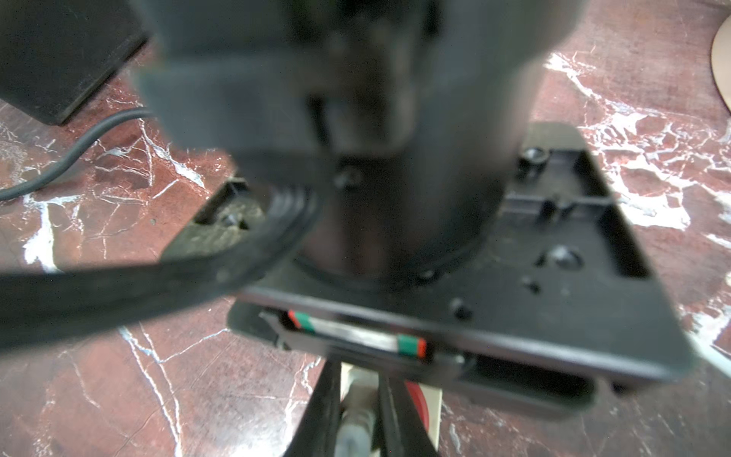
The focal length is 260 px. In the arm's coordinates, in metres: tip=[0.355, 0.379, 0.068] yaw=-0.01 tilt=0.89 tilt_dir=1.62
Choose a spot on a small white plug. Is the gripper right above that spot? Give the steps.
Small white plug: pixel (356, 419)
Going straight down, the gripper lands at: (368, 365)
Gap right in the picture ≈ 0.001 m
Gap up in the picture ≈ -0.008 m
Picture right, in the arm's axes = (cos(yaw), sin(yaw)) = (cos(-0.01), sin(-0.01)) = (1.000, -0.010)
Picture up, in the arm's axes = (-sin(yaw), cos(yaw)) = (0.010, 1.000)
Move = gap right × picture right + gap up × picture up = 0.001 × (1.000, -0.010) + (-0.008) × (0.010, 1.000) = (0.001, -0.008) m
New position = tip + move = (0.355, 0.379) + (0.001, -0.008) = (0.356, 0.371) m
Distance to move = √(0.001² + (-0.008)²) = 0.008 m
Lined up (within 0.02 m)? 0.008 < 0.02, so yes
